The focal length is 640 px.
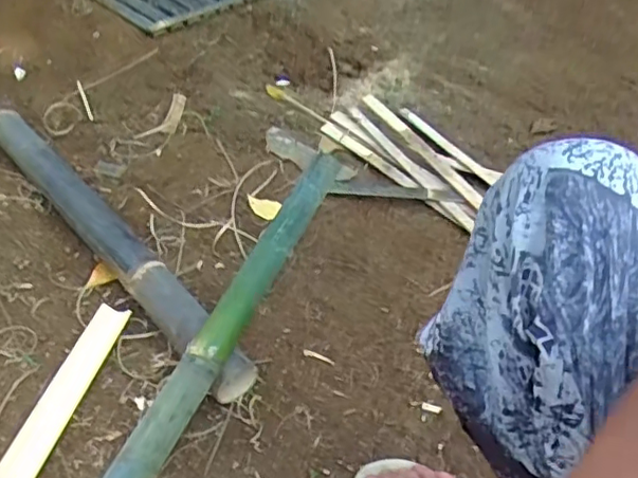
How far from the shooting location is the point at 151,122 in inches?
49.50

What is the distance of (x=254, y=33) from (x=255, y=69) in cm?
21.9

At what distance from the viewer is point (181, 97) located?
1.332 m

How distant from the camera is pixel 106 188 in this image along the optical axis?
1.118m

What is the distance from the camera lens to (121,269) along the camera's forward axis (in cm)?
92.1

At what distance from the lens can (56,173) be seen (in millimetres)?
1037

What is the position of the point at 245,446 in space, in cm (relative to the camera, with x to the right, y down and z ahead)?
(-9.0, 25.5, 78.8)

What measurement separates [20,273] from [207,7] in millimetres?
972

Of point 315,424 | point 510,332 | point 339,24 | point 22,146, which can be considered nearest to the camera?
point 510,332

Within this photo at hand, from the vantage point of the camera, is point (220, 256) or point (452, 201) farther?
point (452, 201)

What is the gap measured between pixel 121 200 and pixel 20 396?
37.0 cm

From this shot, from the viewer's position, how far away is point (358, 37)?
5.348 ft

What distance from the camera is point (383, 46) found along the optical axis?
61.50 inches

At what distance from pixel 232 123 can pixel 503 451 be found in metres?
0.894

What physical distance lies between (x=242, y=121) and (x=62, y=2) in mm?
748

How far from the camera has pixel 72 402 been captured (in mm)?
805

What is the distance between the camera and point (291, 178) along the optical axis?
3.685 feet

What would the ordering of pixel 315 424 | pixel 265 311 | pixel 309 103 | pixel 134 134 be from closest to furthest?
pixel 315 424 → pixel 265 311 → pixel 134 134 → pixel 309 103

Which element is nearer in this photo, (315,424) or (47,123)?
(315,424)

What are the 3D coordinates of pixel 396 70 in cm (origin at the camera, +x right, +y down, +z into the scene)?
(17.6, -38.5, 146.7)

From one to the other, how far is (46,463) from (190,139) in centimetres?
66.6

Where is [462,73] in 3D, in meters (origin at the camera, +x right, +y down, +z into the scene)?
(0.327, -0.377, 1.462)

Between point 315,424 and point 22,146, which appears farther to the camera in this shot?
point 22,146
